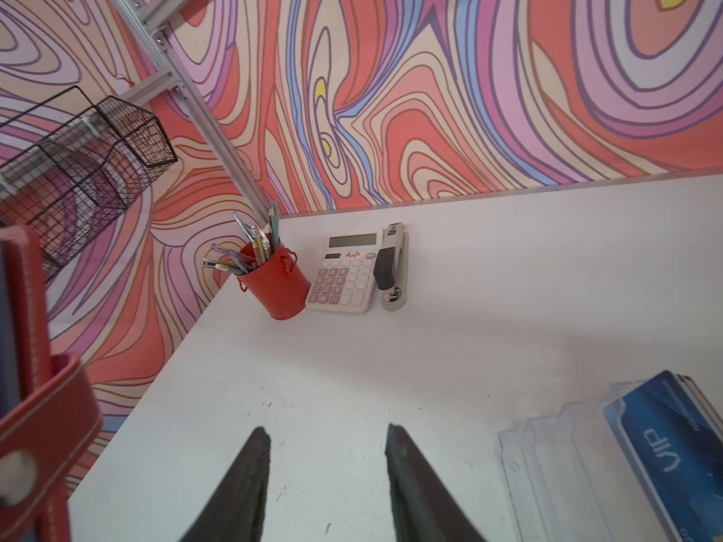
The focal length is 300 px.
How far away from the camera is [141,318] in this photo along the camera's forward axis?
579 mm

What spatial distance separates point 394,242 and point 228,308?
37.7 cm

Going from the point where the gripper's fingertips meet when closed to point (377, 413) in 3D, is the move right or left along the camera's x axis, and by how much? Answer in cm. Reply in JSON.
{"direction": "right", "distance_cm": 2.7}

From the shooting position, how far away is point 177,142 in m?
0.640

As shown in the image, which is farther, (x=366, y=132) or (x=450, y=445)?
(x=366, y=132)

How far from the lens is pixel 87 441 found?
92 millimetres

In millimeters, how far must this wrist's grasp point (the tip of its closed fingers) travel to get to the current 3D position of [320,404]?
328

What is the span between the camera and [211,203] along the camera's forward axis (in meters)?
0.713

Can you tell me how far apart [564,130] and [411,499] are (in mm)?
551

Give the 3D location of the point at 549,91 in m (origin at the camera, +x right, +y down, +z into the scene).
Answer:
(0.257, -0.234, 0.457)

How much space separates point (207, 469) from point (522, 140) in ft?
2.127

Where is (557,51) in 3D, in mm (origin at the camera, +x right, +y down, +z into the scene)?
(249, -264, 425)

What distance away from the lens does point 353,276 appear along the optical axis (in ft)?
1.671

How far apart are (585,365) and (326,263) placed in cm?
38.0

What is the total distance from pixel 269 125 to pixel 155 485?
2.126 ft

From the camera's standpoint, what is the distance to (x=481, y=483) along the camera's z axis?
0.957 ft

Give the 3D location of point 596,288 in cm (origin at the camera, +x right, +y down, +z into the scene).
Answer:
(26.4, 1.9, 38.1)

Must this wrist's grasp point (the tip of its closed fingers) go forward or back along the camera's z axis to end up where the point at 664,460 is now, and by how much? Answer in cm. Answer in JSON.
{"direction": "forward", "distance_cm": 9.9}

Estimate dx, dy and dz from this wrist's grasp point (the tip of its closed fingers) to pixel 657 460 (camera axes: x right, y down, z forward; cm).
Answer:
(18.0, 5.1, 10.3)

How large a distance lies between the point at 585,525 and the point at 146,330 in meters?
0.709

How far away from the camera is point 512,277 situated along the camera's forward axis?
0.430m

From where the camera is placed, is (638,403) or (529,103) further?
(529,103)

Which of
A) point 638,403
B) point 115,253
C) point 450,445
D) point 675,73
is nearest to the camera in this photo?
point 638,403

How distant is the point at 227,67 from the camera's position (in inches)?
23.34

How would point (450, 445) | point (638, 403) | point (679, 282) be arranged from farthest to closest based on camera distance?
point (679, 282) > point (450, 445) > point (638, 403)

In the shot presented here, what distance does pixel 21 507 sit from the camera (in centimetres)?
7.2

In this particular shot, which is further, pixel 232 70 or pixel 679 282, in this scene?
pixel 232 70
